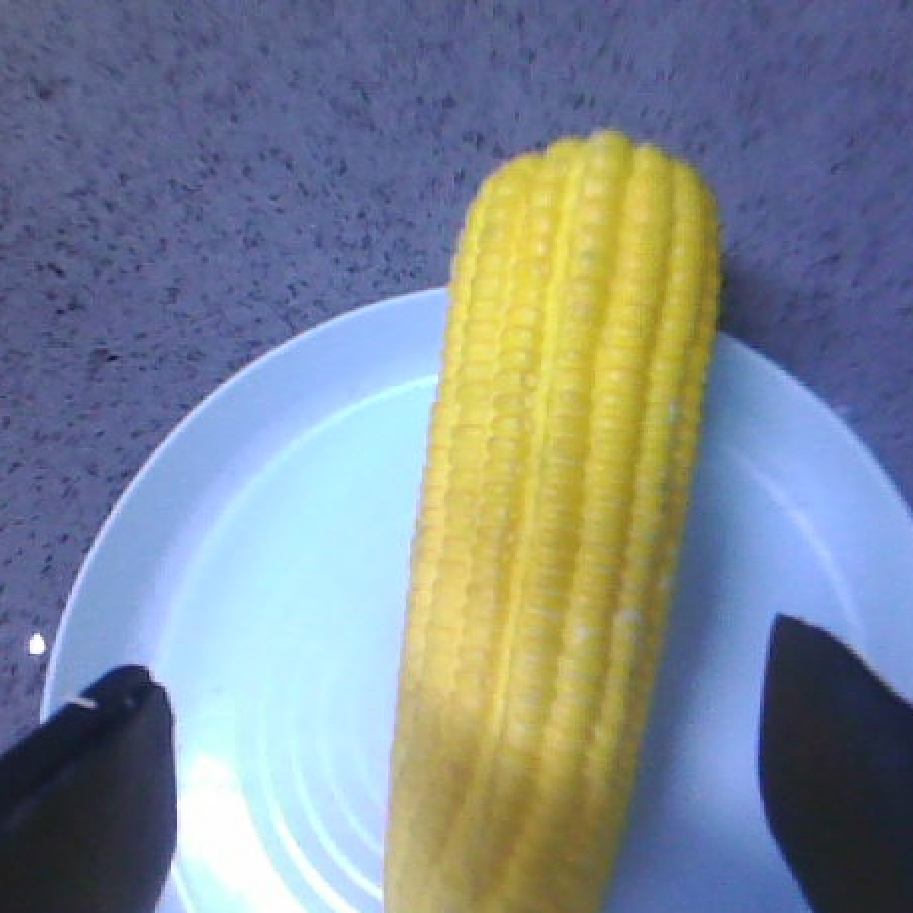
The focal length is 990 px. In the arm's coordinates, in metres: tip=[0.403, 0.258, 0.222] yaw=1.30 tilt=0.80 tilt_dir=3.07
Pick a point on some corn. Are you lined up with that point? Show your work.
Corn: pixel (588, 252)
Where the gripper would land if it went straight down: (546, 781)
Offset right in the picture ≈ 0.017 m
Offset up in the picture ≈ 0.081 m
Picture right, in the arm's axes = (cos(yaw), sin(yaw)) = (cos(1.30), sin(1.30)) = (0.267, 0.964)
Picture up, in the arm's axes = (-sin(yaw), cos(yaw)) = (-0.964, 0.267)
Move = offset right × picture right + offset up × picture up = 0.017 × (0.267, 0.964) + 0.081 × (-0.964, 0.267) = (-0.074, 0.038) m
Target = tip + move = (0.403, 0.258) + (-0.074, 0.038) = (0.329, 0.296) m
Distance to move = √((-0.074)² + 0.038²) = 0.083 m
Lined up (within 0.02 m)? 0.083 ≥ 0.02, so no
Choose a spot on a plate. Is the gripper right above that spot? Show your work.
Plate: pixel (244, 574)
Where the gripper would land if it went straight down: (546, 781)
Offset right in the picture ≈ -0.073 m
Offset up in the picture ≈ 0.052 m
Picture right, in the arm's axes = (cos(yaw), sin(yaw)) = (cos(1.30), sin(1.30)) = (0.267, 0.964)
Picture up, in the arm's axes = (-sin(yaw), cos(yaw)) = (-0.964, 0.267)
Move = offset right × picture right + offset up × picture up = -0.073 × (0.267, 0.964) + 0.052 × (-0.964, 0.267) = (-0.070, -0.056) m
Target = tip + move = (0.403, 0.258) + (-0.070, -0.056) = (0.333, 0.202) m
Distance to move = √((-0.070)² + (-0.056)²) = 0.090 m
Lined up (within 0.02 m)? 0.090 ≥ 0.02, so no
